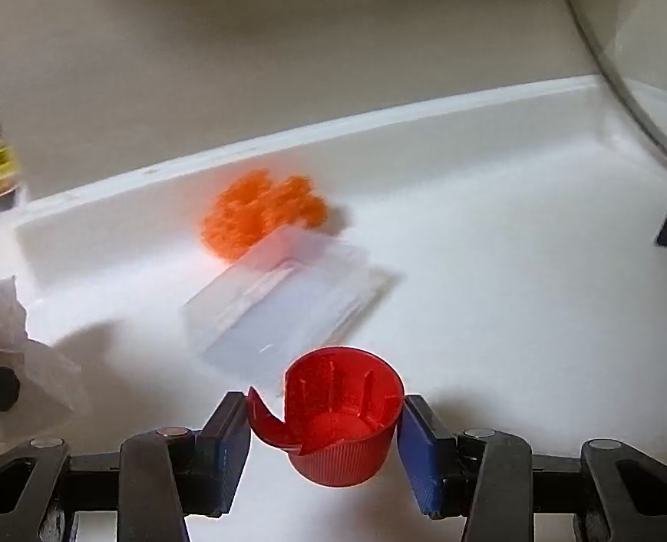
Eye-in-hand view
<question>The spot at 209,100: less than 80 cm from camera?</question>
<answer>yes</answer>
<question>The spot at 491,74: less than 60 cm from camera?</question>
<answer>yes</answer>
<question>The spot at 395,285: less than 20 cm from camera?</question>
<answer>no</answer>
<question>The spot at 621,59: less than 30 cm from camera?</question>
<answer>no</answer>
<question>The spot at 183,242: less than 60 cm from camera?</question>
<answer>yes</answer>
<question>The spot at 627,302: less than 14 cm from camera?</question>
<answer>no</answer>
